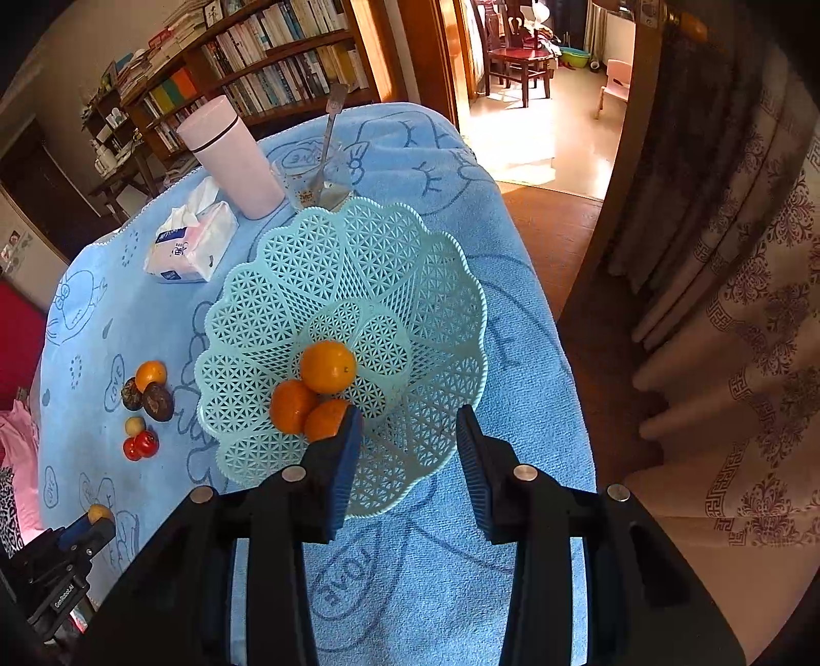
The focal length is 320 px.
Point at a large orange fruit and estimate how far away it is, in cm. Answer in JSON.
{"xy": [328, 363], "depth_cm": 19.5}
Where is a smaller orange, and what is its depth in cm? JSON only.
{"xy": [323, 421], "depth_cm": 18.3}
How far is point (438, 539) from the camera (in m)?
0.165
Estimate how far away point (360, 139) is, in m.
0.344
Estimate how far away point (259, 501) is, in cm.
6.4
